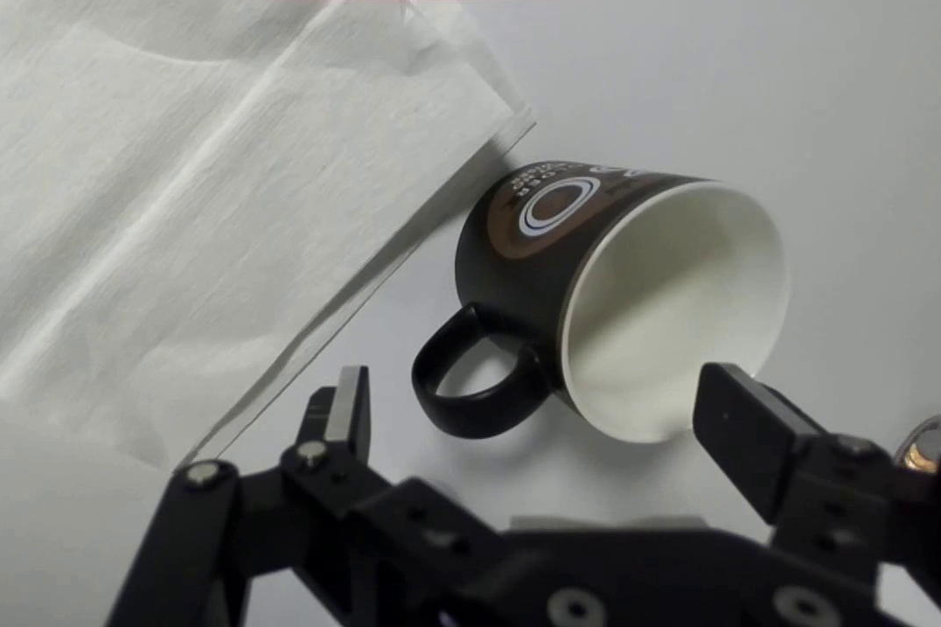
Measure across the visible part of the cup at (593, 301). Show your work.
True size: about 12.0 cm
Edge pixels: (459, 298), (786, 306)
Size in pixels = sqrt((786 - 459)^2 + (306 - 298)^2) = 327 px
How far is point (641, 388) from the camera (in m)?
0.226
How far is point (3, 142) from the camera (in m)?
0.192
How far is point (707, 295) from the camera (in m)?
0.232
